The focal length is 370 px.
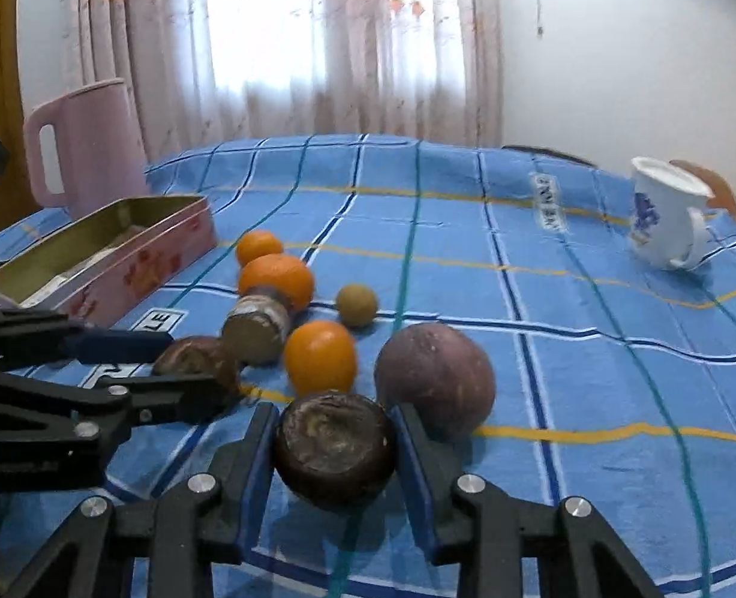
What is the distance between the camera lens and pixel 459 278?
0.26 m

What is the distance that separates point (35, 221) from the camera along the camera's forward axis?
0.41m

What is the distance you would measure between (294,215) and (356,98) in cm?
123.2

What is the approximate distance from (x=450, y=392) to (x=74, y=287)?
22.8 cm

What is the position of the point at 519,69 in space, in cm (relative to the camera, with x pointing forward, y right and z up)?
(198.3, 105.3, 154.6)

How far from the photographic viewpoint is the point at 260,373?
18.0cm

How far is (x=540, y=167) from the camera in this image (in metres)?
0.40

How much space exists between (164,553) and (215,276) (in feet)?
0.79

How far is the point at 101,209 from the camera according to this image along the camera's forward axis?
318mm

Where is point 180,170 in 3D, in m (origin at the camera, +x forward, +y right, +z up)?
(0.513, -0.296, 0.213)

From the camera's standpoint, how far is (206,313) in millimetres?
224

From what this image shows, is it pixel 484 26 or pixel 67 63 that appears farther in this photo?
pixel 484 26

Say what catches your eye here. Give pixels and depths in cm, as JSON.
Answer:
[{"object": "pink jug", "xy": [85, 144], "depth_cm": 37.4}]

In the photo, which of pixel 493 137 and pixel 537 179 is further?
pixel 493 137

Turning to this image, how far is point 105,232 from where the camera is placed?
1.086 ft

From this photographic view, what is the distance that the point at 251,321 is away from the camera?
0.563 ft

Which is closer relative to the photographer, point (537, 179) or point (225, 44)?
point (537, 179)

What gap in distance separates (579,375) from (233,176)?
482mm
